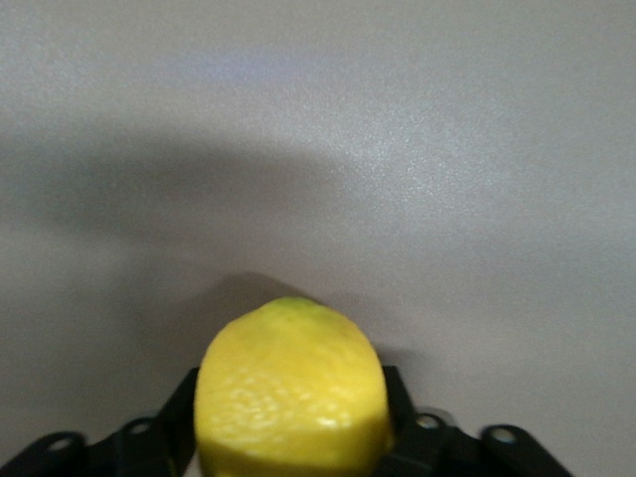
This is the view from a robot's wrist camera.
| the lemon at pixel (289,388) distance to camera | 103 mm |
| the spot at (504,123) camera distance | 138 mm |
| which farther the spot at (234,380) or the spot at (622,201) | The spot at (622,201) |
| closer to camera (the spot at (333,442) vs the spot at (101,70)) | The spot at (333,442) |
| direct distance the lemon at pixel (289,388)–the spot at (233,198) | 67 mm |
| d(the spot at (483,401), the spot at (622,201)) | 96 mm |
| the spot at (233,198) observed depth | 135 mm |
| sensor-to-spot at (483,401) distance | 158 mm |
